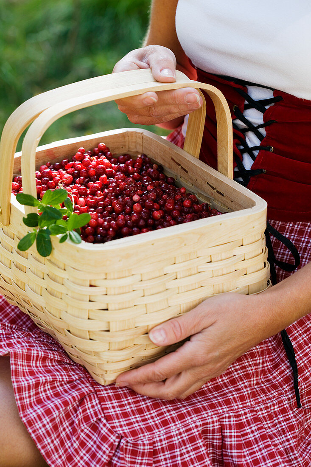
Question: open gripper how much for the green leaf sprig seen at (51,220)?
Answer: 3.1 inches.

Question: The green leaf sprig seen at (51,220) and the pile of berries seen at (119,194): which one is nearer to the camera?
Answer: The green leaf sprig.

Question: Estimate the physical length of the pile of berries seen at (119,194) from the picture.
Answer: 9.8 inches.

